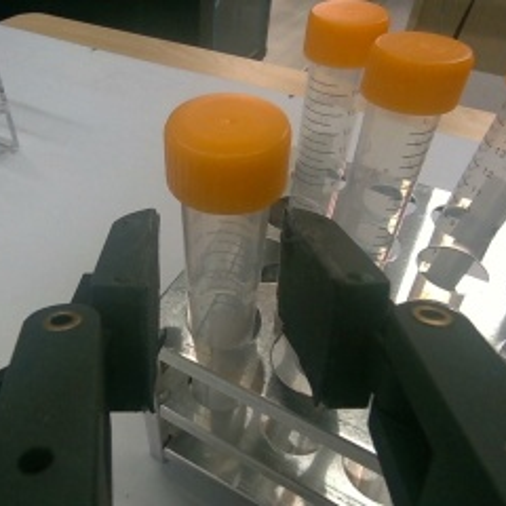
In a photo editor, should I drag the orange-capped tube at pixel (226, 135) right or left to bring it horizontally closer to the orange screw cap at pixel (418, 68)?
right
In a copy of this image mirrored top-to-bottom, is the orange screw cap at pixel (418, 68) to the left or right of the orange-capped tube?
right
